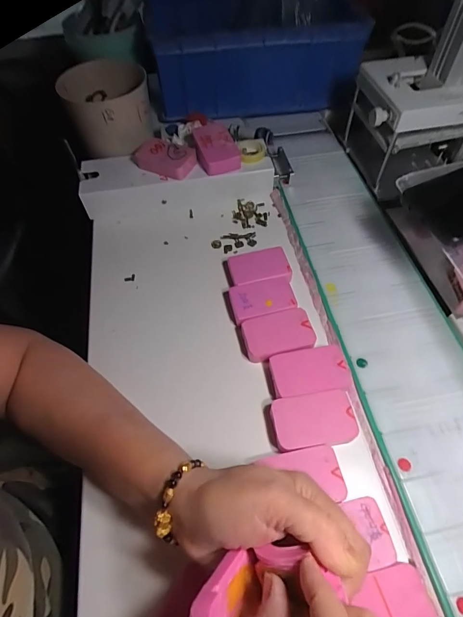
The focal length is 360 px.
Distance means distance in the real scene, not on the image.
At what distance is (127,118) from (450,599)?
59.2 centimetres

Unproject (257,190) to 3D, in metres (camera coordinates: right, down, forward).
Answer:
(0.036, -0.163, 0.496)

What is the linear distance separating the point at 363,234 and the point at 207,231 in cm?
20.2

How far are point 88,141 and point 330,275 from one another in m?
0.39

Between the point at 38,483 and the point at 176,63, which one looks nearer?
the point at 38,483

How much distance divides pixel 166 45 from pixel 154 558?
642 mm

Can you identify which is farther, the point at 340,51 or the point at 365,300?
the point at 340,51

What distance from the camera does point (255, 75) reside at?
22.58 inches

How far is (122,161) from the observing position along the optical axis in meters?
0.50

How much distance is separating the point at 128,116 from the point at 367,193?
1.111 ft

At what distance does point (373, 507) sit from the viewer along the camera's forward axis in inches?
11.10

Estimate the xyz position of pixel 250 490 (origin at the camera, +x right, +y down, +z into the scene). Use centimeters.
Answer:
(1.1, 10.7, 21.0)

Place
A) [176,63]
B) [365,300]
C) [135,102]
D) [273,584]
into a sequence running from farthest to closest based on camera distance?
[176,63] → [135,102] → [365,300] → [273,584]

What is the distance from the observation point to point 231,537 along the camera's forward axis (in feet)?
0.68

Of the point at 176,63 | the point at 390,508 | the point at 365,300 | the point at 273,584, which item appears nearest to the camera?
the point at 273,584

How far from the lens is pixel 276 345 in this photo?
1.188 feet

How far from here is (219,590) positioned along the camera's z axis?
191mm

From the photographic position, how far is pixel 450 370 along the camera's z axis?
35.2 cm

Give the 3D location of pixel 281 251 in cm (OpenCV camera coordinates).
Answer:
(6.0, -6.9, 43.3)

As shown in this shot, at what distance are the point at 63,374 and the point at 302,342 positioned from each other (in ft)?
0.74

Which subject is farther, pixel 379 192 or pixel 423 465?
pixel 379 192

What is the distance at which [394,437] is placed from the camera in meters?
0.32

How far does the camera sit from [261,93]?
61.0 cm
